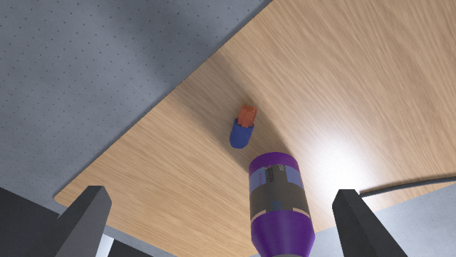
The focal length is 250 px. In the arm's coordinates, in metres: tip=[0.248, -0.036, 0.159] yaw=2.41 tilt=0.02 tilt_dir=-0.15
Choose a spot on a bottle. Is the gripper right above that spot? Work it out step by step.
Bottle: at (278, 207)
Where the gripper would land: (227, 90)
Offset right in the picture ≈ 0.040 m
Offset up in the picture ≈ -0.065 m
Picture right, in the arm's axes = (cos(yaw), sin(yaw)) = (cos(2.41), sin(2.41)) = (-0.744, 0.668)
Picture up, in the arm's axes = (-sin(yaw), cos(yaw)) = (-0.668, -0.744)
Move = offset right × picture right + offset up × picture up = 0.040 × (-0.744, 0.668) + (-0.065) × (-0.668, -0.744) = (0.014, 0.075) m
Target = tip + move = (0.248, -0.036) + (0.014, 0.075) = (0.262, 0.039) m
Length of the move = √(0.014² + 0.075²) = 0.076 m
Lined up (within 0.02 m)? 0.076 ≥ 0.02, so no
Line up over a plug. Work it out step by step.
Plug: at (243, 127)
Where the gripper would land: (227, 90)
Offset right in the picture ≈ 0.013 m
Offset up in the picture ≈ -0.026 m
Picture right, in the arm's axes = (cos(yaw), sin(yaw)) = (cos(2.41), sin(2.41)) = (-0.744, 0.668)
Picture up, in the arm's axes = (-sin(yaw), cos(yaw)) = (-0.668, -0.744)
Move = offset right × picture right + offset up × picture up = 0.013 × (-0.744, 0.668) + (-0.026) × (-0.668, -0.744) = (0.008, 0.028) m
Target = tip + move = (0.248, -0.036) + (0.008, 0.028) = (0.256, -0.008) m
Length of the move = √(0.008² + 0.028²) = 0.029 m
Lined up before moving (within 0.02 m)? 0.029 ≥ 0.02, so no
